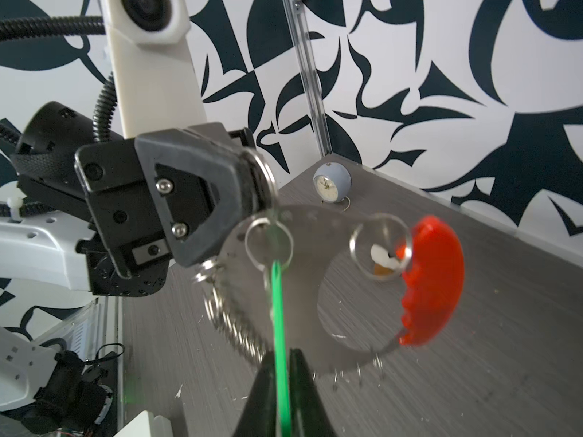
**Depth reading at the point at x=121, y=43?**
In this image, the depth of the point at x=121, y=43 is roughly 115 millimetres.

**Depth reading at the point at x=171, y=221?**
In this image, the depth of the point at x=171, y=221 is roughly 122 millimetres.

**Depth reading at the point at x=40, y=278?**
In this image, the depth of the point at x=40, y=278 is roughly 215 millimetres.

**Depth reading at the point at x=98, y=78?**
In this image, the depth of the point at x=98, y=78 is roughly 485 millimetres.

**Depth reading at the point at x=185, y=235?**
In this image, the depth of the point at x=185, y=235 is roughly 125 millimetres.

